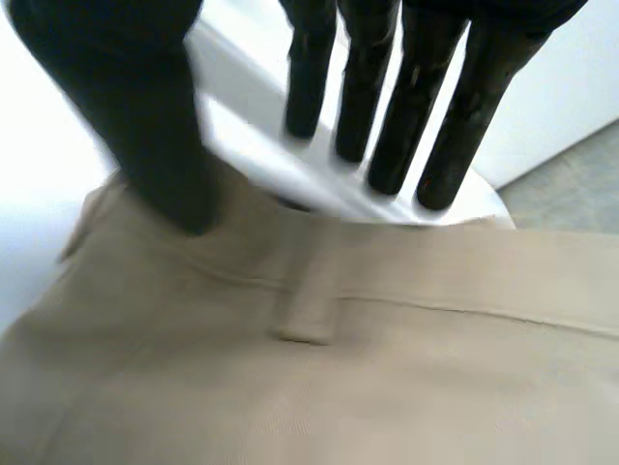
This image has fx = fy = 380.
So how far away from us is the spot at pixel (510,207) in this picture, in inches? No need to be exact. 32 in
How much deeper does the spot at pixel (512,180) sit in the image than the spot at pixel (533,107), in inches? No need to be exact. 5 in
Not the pixel distance, the real one: how far is the spot at pixel (540,123) from the spot at pixel (555,212), in inches? No need to be exact. 7 in
Between the spot at pixel (617,106) and the spot at pixel (617,180), what's the distance, in inches? No need to be exact. 5 in
Calculate the distance from the spot at pixel (533,107) to the spot at pixel (510,207). (Unit: inches) No need to be exact. 9 in
